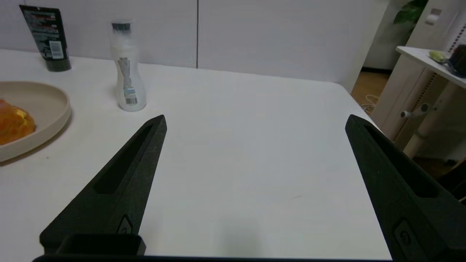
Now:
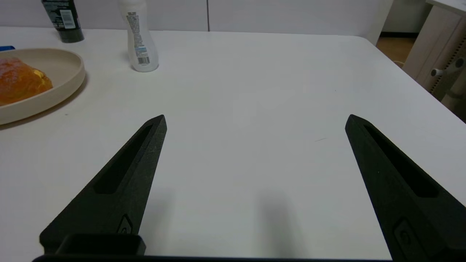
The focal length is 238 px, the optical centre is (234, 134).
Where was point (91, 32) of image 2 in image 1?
[79, 61]
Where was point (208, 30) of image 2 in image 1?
[196, 67]
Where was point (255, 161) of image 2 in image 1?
[235, 218]
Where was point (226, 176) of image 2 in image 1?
[207, 236]
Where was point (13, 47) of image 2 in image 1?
out of view
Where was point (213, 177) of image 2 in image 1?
[194, 236]
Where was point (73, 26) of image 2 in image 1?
[61, 56]
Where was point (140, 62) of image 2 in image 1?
[128, 102]
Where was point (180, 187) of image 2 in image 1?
[160, 248]
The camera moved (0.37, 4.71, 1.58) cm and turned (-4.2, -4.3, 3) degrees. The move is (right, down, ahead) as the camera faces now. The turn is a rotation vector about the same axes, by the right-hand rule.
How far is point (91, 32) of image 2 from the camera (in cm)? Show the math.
Same point in image 1: (79, 61)
Lens distortion: small
Without the rotation = (79, 61) rotated by (4.2, 4.3, -3) degrees = (96, 53)
Parallax in y = 53 − 32 = 21 px
Pixels from centre = 53 − 134 = -81 px
Depth = (focal length × move down − pixels from centre × move ahead) / parallax = (238 × 4.71 − (-81) × 1.58) / 21 = (1120.98 − (-127.98)) / 21 = 1248.96 / 21 = 59.5 cm
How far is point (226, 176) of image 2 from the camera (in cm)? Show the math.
Same point in image 1: (207, 236)
Lens distortion: small
Without the rotation = (207, 236) rotated by (4.2, 4.3, -3) degrees = (230, 216)
Parallax in y = 216 − 176 = 40 px
Pixels from centre = 216 − 134 = 82 px
Depth = (focal length × move down − pixels from centre × move ahead) / parallax = (238 × 4.71 − 82 × 1.58) / 40 = (1120.98 − 129.56) / 40 = 991.42 / 40 = 24.8 cm
